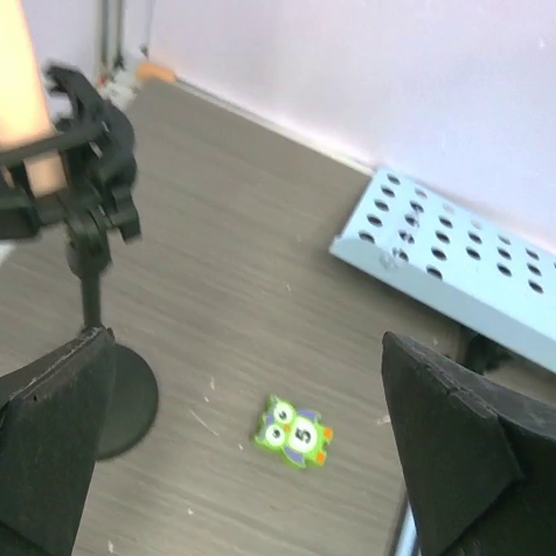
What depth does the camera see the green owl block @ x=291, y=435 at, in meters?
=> About 0.475 m from the camera.
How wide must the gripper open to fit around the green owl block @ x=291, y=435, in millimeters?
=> 67 mm wide.
